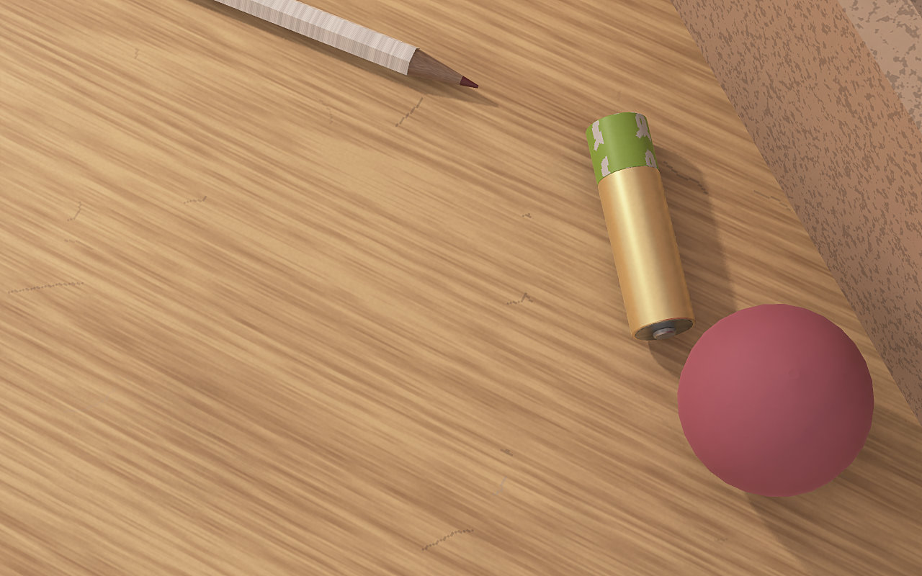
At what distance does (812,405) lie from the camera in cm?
30.2

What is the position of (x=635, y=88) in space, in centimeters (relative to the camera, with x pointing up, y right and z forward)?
(4.7, 4.1, 36.6)

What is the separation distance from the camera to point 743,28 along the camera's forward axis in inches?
13.32

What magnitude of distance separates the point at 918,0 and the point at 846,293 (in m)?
0.077

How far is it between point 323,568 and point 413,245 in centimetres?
7.6

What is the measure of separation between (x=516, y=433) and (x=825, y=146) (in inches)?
3.55

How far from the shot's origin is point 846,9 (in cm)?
28.9

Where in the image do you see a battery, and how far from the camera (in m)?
(639,227), 0.340 m

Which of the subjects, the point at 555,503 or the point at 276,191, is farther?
the point at 276,191

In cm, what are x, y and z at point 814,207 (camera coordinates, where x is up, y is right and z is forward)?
(1.8, 7.8, 34.4)

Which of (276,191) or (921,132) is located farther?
(276,191)

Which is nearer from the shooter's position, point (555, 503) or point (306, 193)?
point (555, 503)

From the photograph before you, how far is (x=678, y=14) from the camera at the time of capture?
373 mm

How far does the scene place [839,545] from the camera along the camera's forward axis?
1.087 feet

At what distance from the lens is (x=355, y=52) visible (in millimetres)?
365

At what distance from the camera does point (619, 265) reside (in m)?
0.342

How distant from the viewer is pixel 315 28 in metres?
0.365
